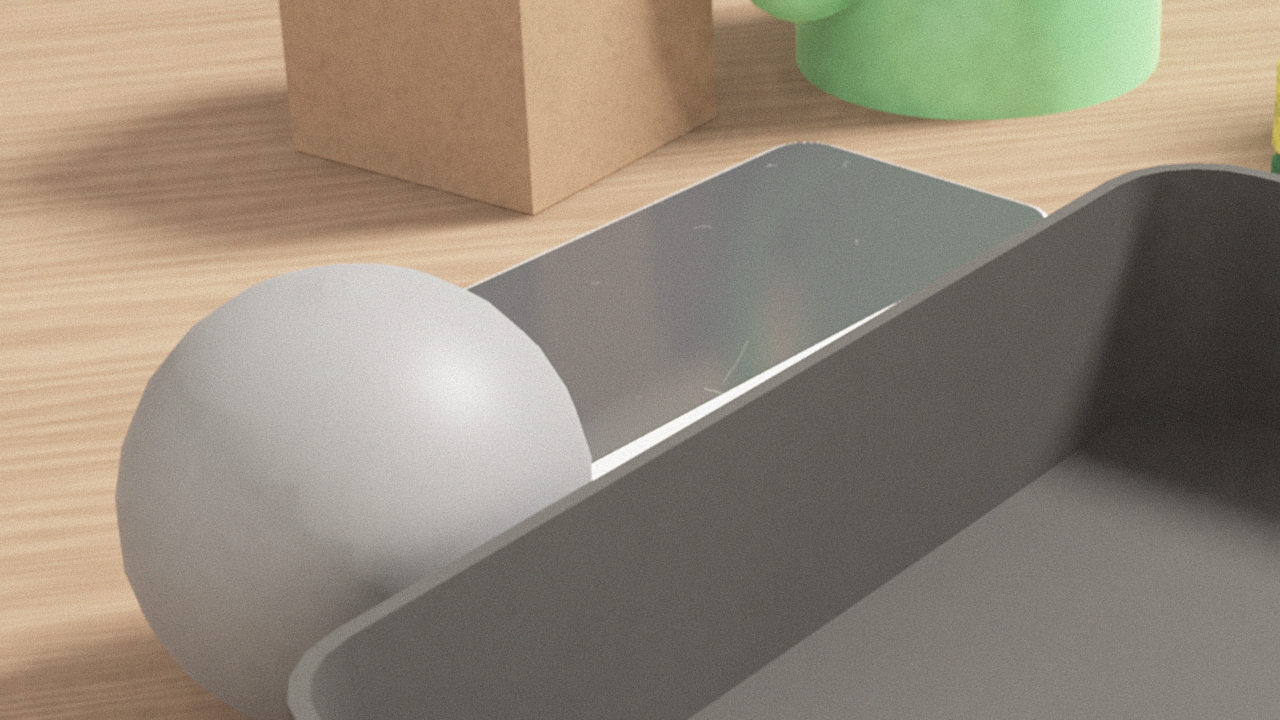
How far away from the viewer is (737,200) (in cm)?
55.4

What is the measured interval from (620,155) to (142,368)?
0.121 m

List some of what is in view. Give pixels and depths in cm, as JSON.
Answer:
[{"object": "ball", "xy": [328, 464], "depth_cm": 36.7}]

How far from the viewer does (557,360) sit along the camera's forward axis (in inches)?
19.46

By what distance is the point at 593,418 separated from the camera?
0.474 m

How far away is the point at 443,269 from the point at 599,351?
0.210ft

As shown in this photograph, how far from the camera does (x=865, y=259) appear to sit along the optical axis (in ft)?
1.728

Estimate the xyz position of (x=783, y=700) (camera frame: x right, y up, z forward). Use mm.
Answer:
(20, -48, 405)

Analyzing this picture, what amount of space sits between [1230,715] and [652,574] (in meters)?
0.084

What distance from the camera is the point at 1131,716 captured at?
0.398 meters

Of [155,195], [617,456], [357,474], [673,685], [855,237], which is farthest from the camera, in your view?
[155,195]

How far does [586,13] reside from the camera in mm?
568

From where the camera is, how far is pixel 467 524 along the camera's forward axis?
0.371 metres

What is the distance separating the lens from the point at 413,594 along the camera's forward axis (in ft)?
1.149

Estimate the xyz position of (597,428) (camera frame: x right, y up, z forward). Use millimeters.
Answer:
(-7, -11, 471)

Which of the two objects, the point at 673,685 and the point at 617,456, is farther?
the point at 617,456

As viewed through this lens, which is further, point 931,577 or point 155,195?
point 155,195

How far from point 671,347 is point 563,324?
22 millimetres
